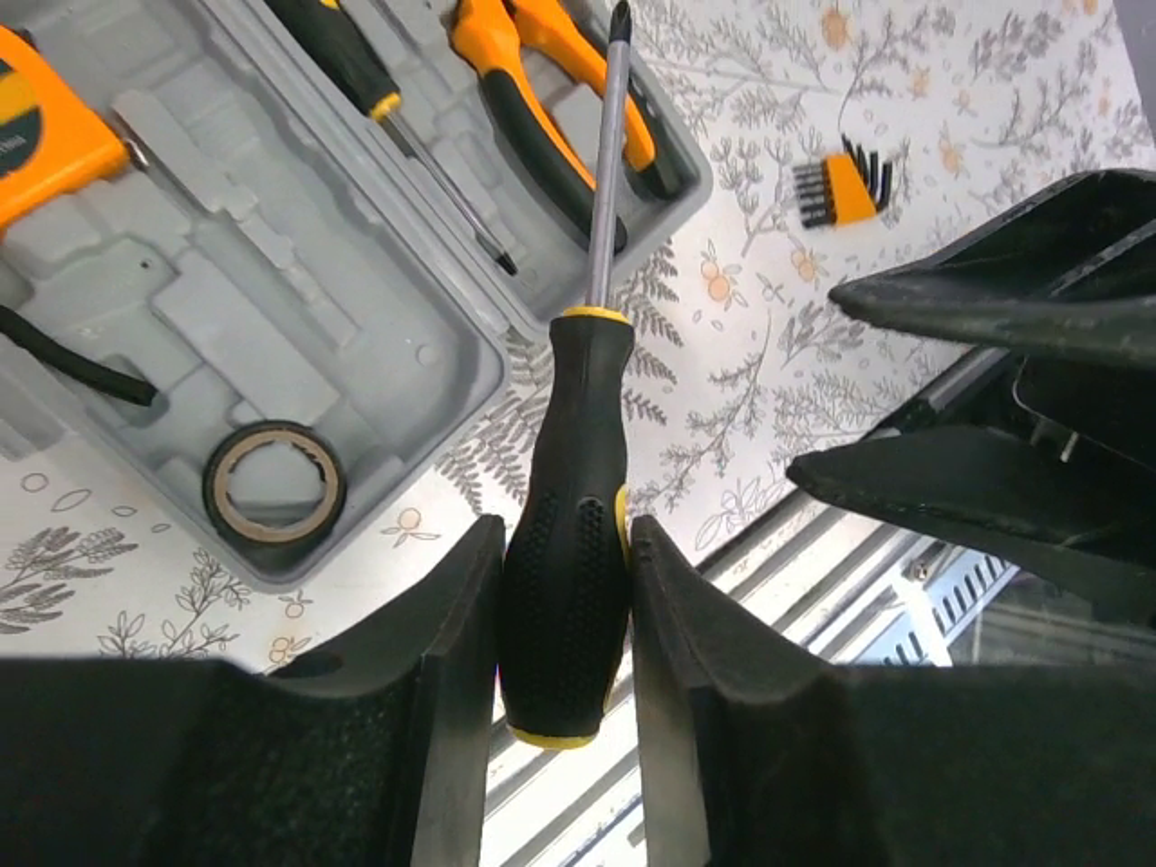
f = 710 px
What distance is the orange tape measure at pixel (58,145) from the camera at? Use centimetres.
The camera sees the orange tape measure at pixel (58,145) at a depth of 20.2 cm.

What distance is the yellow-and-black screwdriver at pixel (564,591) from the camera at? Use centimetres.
The camera sees the yellow-and-black screwdriver at pixel (564,591) at a depth of 12.4 cm.

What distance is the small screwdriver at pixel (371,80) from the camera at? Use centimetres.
The camera sees the small screwdriver at pixel (371,80) at a depth of 24.4 cm.

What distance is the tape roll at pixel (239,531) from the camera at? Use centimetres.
The camera sees the tape roll at pixel (239,531) at a depth of 22.8 cm.

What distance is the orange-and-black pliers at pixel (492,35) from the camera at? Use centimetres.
The camera sees the orange-and-black pliers at pixel (492,35) at a depth of 26.0 cm.

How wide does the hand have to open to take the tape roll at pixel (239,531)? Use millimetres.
The span of the tape roll at pixel (239,531) from edge to edge is 44 mm.

